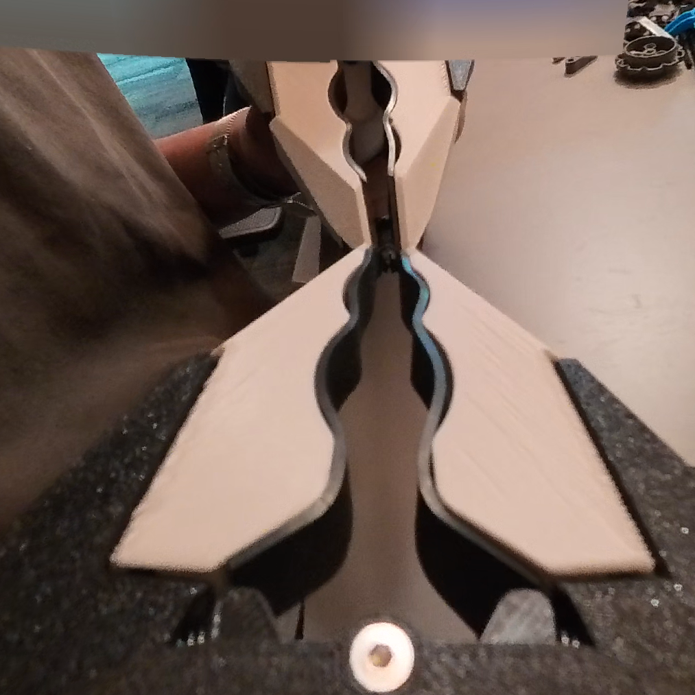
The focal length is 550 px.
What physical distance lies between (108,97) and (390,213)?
0.652 feet

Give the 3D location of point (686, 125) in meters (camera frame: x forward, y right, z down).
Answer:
(0.285, 0.191, -0.125)

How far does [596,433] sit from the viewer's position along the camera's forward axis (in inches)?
3.12

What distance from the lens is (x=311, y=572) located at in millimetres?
75

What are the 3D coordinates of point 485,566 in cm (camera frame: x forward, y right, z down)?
(7.1, 1.8, 2.7)

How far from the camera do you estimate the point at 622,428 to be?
0.262ft

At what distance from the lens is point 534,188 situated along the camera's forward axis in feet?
0.953

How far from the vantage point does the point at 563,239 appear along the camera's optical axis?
25.8cm

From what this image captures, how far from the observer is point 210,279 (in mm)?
285

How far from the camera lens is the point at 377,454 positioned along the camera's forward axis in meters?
0.215

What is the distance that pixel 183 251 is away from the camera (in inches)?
10.79

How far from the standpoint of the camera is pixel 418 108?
171mm

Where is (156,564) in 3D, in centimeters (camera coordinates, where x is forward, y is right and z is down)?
(6.8, -2.2, 2.5)
